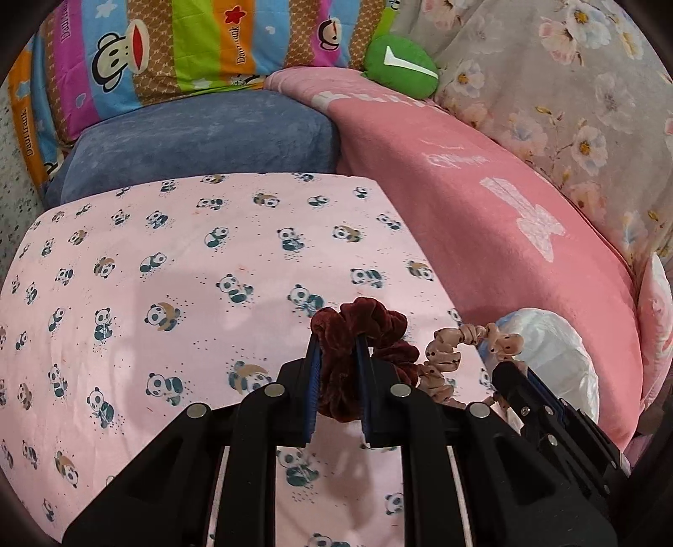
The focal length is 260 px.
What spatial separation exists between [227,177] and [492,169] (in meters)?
0.612

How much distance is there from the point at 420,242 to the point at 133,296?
1.664 feet

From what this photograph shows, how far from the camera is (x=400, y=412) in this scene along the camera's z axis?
2.83 inches

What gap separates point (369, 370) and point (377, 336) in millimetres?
32

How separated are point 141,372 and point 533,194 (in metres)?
0.865

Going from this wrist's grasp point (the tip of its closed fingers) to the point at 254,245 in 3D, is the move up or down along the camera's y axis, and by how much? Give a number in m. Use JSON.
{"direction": "up", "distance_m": 0.066}

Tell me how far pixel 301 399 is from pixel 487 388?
243 millimetres

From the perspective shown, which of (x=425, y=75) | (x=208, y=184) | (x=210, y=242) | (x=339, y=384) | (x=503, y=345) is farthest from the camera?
(x=425, y=75)

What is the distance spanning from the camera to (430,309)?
27.6cm

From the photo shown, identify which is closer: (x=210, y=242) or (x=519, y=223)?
(x=210, y=242)

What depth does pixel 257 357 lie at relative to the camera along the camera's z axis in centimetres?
20.3

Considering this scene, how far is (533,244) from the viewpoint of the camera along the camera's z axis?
1.184 ft

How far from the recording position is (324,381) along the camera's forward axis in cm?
11.1

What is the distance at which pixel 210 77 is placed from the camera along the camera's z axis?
591 mm

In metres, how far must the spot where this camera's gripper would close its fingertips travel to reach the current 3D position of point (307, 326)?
0.106

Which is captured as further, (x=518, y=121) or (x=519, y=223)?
(x=518, y=121)

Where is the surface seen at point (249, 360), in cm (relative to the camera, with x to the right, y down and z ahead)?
(-7.4, 7.3, 20.0)

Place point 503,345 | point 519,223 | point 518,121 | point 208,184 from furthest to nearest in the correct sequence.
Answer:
point 518,121
point 519,223
point 208,184
point 503,345

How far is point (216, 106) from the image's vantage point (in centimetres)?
58.4

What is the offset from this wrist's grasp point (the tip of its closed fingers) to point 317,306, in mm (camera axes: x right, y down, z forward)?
(-19, -3, 117)

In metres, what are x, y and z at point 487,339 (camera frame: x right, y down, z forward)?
(0.097, 0.043, 0.143)

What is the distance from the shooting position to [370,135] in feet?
1.758

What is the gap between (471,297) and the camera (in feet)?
1.476

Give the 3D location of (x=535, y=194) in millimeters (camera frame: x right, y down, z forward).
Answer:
(562, -223, 551)

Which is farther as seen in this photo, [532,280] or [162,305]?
[532,280]

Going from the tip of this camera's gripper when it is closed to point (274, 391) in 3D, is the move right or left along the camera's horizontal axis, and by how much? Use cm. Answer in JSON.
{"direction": "left", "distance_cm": 2.0}

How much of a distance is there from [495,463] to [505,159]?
0.934m
